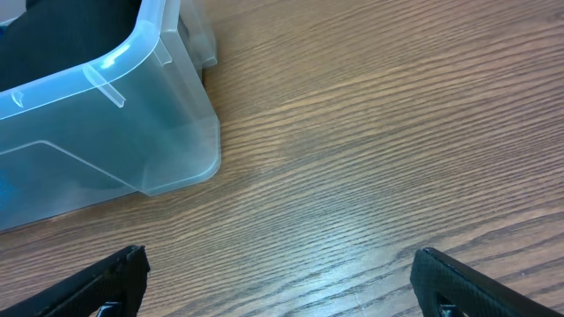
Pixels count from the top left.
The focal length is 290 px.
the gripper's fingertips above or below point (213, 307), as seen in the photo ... Above
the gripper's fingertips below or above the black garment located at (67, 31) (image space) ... Below
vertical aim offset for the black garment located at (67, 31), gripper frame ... Up by 6.9 centimetres
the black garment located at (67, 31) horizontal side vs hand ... Left
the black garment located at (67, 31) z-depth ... 23.2 centimetres
